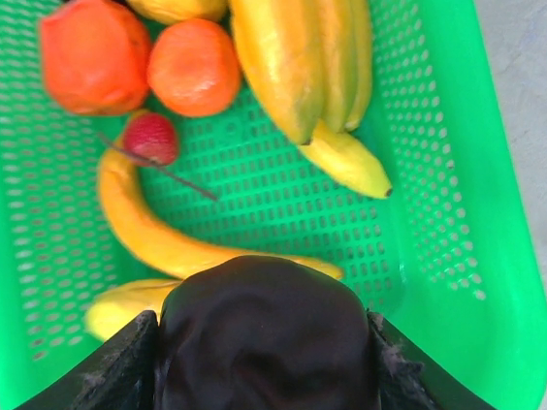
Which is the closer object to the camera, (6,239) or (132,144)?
(6,239)

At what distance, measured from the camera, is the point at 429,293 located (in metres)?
0.220

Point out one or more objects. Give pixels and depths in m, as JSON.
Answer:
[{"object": "dark purple fruit", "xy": [264, 294], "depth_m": 0.088}]

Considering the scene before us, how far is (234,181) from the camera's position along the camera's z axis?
10.56 inches

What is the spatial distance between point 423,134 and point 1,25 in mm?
258

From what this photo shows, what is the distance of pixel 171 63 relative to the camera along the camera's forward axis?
23.3 centimetres

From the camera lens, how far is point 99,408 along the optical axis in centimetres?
6.6

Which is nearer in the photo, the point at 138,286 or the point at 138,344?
the point at 138,344

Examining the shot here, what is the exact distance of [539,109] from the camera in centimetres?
23.9

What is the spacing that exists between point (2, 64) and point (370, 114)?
23.0cm

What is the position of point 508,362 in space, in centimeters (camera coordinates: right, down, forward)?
(9.1, 6.1, 15.2)

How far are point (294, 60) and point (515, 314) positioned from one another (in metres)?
0.142

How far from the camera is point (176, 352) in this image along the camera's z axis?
0.082 m

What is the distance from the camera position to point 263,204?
0.264 metres

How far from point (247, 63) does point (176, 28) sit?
72 mm

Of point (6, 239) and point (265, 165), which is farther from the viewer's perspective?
point (265, 165)

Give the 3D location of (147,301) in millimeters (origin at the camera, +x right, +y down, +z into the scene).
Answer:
(-77, 59, 230)

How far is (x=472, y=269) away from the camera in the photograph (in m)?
0.172
